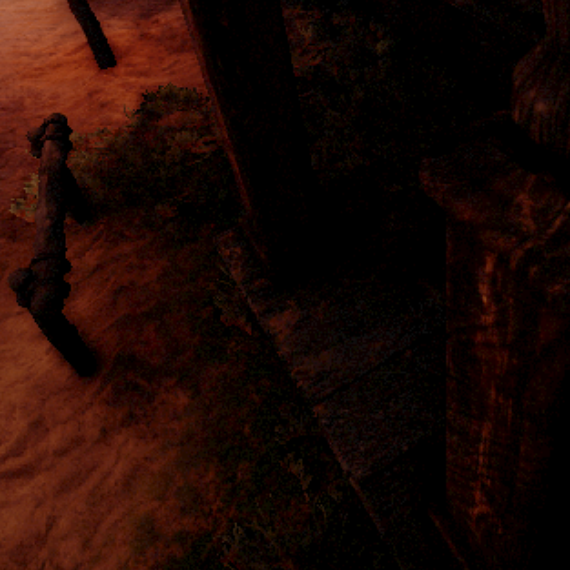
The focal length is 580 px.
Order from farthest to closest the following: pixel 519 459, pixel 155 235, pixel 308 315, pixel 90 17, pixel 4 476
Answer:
pixel 90 17 → pixel 155 235 → pixel 4 476 → pixel 308 315 → pixel 519 459

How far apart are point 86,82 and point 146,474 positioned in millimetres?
4867

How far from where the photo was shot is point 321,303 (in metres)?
2.81

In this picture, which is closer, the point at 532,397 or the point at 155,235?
the point at 532,397

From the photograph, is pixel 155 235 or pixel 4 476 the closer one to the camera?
pixel 4 476

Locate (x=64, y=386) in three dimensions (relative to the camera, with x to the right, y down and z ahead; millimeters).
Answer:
(-1370, 605, 4108)

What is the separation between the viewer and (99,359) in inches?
164

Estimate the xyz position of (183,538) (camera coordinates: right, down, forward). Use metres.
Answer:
(-0.49, 1.25, 3.32)

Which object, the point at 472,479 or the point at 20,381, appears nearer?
the point at 472,479

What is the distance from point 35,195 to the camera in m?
5.50

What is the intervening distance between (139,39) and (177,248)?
400 cm

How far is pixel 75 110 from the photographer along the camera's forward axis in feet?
21.0

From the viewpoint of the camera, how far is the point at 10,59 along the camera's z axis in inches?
295

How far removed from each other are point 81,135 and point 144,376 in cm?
313

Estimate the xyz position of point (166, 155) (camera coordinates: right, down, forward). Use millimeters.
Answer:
(-1042, -1187, 5303)

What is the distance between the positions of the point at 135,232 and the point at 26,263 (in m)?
0.85

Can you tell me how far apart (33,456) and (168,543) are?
104cm

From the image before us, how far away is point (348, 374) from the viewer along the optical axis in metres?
2.55

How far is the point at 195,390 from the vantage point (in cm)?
384

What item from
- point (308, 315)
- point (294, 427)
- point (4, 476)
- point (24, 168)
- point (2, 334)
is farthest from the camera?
point (24, 168)

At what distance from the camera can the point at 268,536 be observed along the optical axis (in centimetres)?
296

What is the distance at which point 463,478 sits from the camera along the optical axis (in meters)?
1.57

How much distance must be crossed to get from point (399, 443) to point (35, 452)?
241 centimetres
